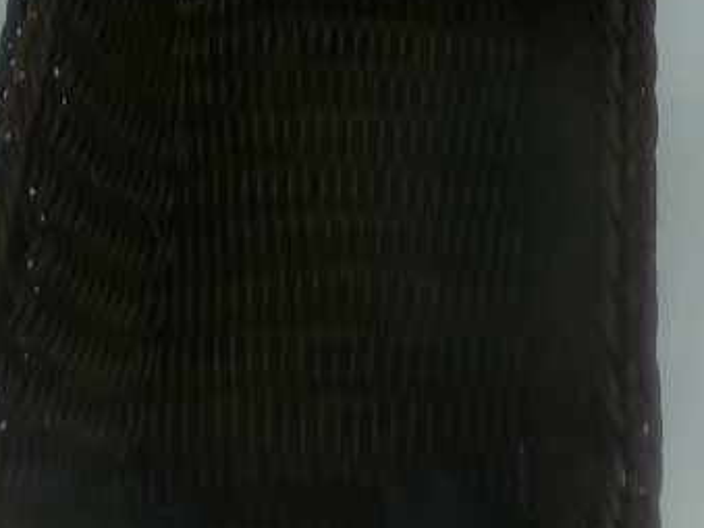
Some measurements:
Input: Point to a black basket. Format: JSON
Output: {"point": [308, 267]}
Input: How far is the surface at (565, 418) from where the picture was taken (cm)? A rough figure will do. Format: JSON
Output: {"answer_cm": 37}
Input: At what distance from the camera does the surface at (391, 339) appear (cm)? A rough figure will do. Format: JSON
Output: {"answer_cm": 43}
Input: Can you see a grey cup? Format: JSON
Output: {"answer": false}
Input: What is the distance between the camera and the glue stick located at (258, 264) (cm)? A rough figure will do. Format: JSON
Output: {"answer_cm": null}
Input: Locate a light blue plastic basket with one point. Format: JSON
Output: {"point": null}
